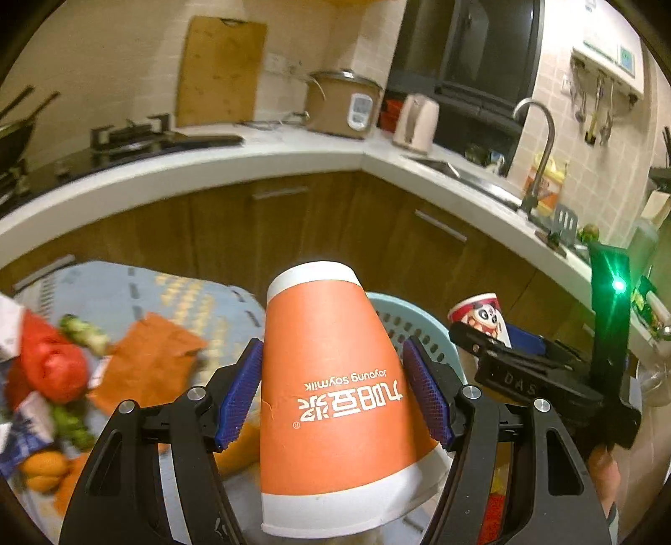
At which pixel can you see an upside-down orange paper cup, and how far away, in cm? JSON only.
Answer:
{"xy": [336, 403], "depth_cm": 8.5}

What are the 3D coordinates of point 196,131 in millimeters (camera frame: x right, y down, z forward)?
(-424, -446, 614)

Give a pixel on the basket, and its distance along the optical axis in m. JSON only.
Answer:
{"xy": [403, 319], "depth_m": 0.434}

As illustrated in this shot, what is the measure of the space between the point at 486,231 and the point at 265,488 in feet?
1.860

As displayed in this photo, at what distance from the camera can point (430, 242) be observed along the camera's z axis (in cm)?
60.0

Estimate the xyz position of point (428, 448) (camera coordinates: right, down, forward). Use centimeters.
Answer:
(3.6, 6.5, 7.8)

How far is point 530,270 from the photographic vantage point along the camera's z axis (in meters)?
0.440

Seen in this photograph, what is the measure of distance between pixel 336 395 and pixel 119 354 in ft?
0.620

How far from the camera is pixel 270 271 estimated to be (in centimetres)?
65.0

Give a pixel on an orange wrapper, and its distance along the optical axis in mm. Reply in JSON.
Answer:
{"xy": [155, 356], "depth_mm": 157}

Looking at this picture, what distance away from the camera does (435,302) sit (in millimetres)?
647

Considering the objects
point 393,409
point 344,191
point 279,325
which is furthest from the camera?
point 344,191

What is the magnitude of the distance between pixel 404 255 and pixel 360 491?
0.645 m

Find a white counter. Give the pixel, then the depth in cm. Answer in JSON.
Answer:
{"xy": [235, 164], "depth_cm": 39.4}

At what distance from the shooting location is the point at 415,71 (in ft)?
3.059

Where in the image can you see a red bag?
(50, 365)

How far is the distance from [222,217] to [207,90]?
62.7 centimetres

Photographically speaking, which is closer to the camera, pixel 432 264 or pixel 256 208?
pixel 256 208

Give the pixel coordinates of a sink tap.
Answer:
[550,145]

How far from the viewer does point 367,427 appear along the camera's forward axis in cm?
7.9

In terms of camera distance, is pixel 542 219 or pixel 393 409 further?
pixel 542 219

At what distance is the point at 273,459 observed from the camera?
0.077m

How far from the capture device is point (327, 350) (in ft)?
0.328
